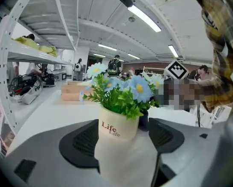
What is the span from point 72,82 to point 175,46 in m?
4.10

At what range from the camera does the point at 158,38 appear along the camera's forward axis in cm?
195.9

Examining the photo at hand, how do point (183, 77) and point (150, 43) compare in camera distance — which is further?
point (150, 43)

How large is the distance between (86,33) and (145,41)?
314.3cm

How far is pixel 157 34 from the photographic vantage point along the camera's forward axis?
67.63 inches

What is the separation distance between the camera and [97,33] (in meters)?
2.56

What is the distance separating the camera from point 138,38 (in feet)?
7.95

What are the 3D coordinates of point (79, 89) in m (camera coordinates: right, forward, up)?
(-0.182, 0.300, 0.020)

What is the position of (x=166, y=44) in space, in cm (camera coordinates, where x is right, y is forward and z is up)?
(243.2, 213.6, 240.8)

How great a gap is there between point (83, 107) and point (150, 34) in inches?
132.89

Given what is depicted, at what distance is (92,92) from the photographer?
0.33m

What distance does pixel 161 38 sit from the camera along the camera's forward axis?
1.87 metres

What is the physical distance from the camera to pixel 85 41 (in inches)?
129.70

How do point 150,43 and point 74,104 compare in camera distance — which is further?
point 150,43

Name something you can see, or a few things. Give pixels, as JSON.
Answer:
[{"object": "smooth cream flower pot", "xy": [118, 128]}]

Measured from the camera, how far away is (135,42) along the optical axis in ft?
8.93

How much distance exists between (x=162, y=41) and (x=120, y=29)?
2069 millimetres

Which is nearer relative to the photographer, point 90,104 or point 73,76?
point 90,104
